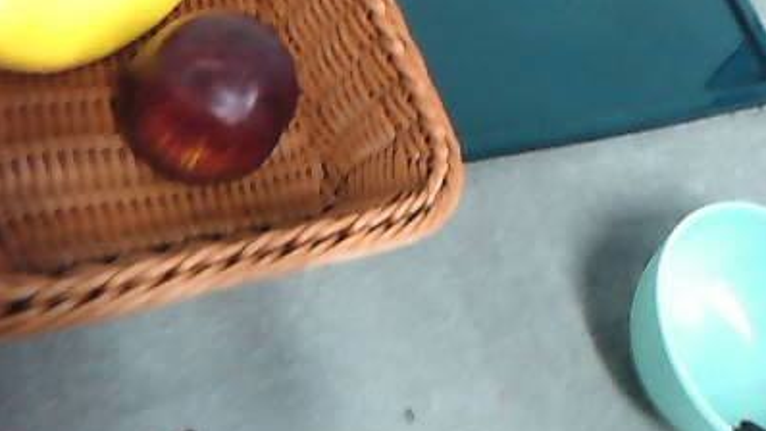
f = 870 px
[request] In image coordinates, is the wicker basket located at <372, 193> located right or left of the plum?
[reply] right
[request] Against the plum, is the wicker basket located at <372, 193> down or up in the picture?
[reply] down
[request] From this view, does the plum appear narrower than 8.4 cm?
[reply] yes
